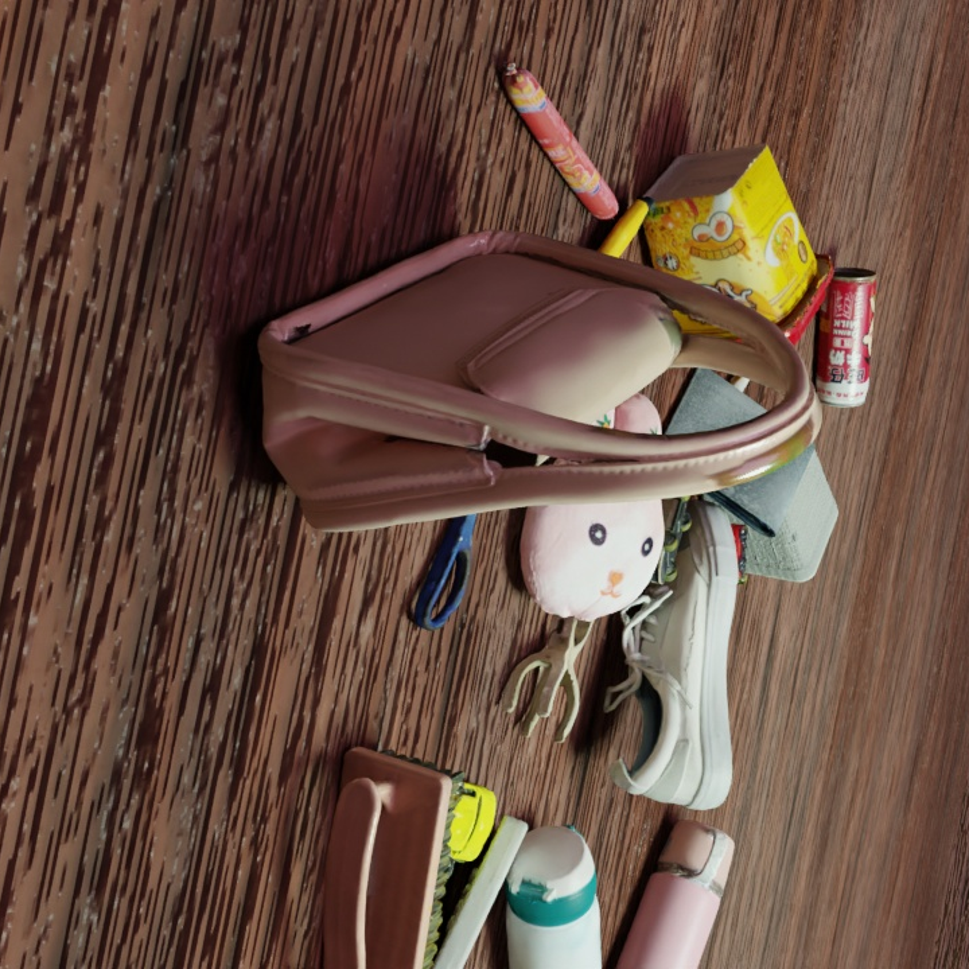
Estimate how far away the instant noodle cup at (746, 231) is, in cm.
87.8
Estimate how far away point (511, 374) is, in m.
0.518
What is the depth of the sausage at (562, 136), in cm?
73.3
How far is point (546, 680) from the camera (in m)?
0.816
